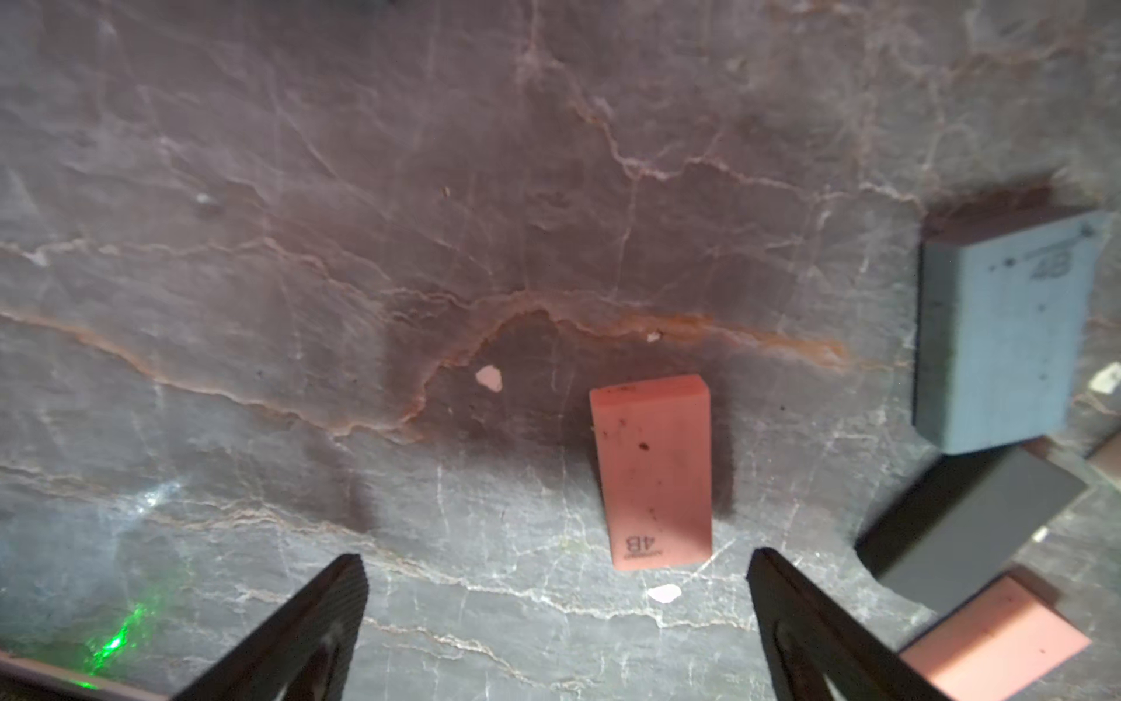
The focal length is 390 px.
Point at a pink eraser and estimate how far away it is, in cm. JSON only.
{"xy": [651, 419], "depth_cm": 8.4}
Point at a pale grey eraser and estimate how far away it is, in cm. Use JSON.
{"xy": [1006, 269], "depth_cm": 7.3}
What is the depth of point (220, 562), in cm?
11.1
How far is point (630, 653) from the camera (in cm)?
12.4
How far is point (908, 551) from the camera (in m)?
0.098
